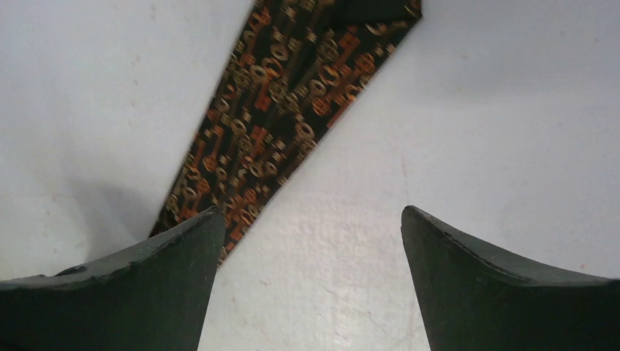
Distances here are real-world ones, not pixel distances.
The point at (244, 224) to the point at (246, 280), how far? 63 mm
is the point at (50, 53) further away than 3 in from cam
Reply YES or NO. YES
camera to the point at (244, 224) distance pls 229 mm
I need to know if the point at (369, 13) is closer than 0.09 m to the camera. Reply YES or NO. NO
